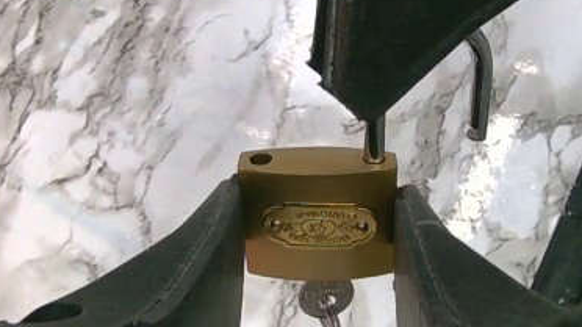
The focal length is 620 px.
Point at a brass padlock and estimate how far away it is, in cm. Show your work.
Location: (316, 204)
Endpoints: (315, 148), (329, 280)
Size in pixels = sqrt((329 - 315)^2 + (280 - 148)^2) = 133 px
Actual size: about 3.3 cm
Distance from the camera = focal length * actual size / size in pixels = 620 * 3.3 / 133 = 15.4 cm
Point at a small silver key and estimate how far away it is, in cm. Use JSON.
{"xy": [323, 301], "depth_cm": 15.7}
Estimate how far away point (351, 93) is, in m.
0.124
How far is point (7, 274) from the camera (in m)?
0.298
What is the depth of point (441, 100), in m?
0.341
